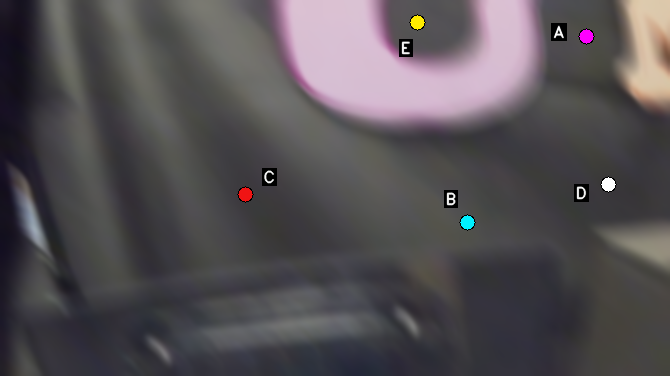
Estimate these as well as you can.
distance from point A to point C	0.441 m.
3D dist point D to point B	0.196 m.
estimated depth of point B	0.448 m.
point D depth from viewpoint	0.442 m.
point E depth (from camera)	0.412 m.
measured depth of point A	0.402 m.
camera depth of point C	0.438 m.
